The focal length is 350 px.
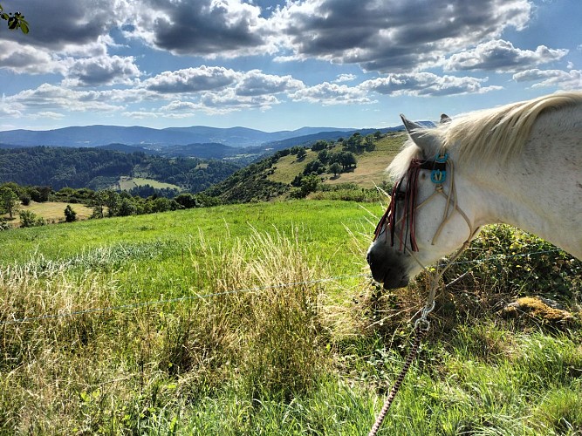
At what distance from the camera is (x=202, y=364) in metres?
3.55

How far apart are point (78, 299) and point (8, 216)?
93.1m

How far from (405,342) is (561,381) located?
1.34 metres

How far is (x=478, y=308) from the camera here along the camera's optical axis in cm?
436

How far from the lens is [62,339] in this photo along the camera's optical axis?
383 centimetres

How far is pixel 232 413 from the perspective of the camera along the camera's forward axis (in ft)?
8.84

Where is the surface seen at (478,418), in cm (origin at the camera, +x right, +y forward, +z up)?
(136, 251, -146)

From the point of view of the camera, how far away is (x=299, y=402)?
2.90 metres

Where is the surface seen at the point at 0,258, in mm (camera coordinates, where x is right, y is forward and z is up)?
(-11925, 14203, -1665)

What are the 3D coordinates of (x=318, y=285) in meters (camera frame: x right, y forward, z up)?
(0.35, 4.40, -0.86)

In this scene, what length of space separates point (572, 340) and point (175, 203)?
74930mm

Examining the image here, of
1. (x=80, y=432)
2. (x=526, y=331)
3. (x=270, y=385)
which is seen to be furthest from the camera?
(x=526, y=331)

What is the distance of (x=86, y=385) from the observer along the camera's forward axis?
9.78 feet

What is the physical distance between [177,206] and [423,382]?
241 feet

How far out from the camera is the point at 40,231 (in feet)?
88.6

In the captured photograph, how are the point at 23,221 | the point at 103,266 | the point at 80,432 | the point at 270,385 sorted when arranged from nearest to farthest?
the point at 80,432, the point at 270,385, the point at 103,266, the point at 23,221

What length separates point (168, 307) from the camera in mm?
4820

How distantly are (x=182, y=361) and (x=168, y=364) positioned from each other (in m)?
0.17

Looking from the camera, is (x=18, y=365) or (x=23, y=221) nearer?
(x=18, y=365)

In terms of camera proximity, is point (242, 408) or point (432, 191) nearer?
point (432, 191)

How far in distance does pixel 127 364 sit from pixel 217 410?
138 cm

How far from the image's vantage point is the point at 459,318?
4.17m

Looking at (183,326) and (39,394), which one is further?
(183,326)
